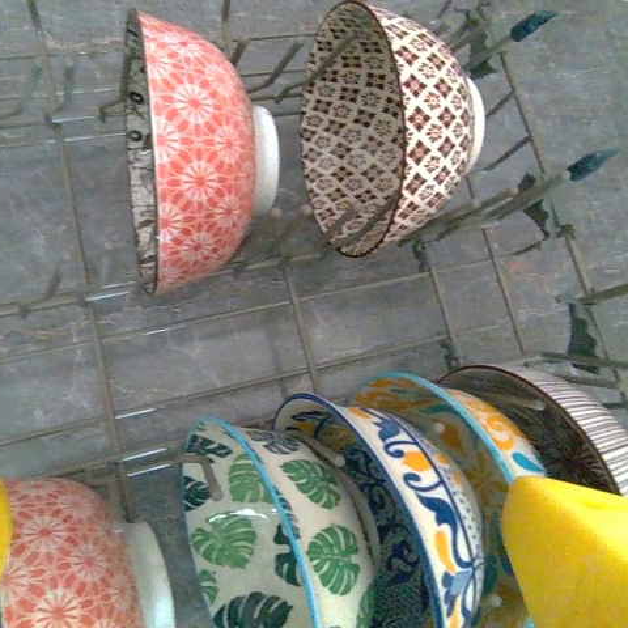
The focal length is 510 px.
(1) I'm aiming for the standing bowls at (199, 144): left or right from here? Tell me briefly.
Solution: For the standing bowls, it's left.
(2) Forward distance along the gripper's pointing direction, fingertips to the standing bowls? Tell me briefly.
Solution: Still 0.114 m.
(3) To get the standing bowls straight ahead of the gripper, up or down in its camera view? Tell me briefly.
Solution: Up.
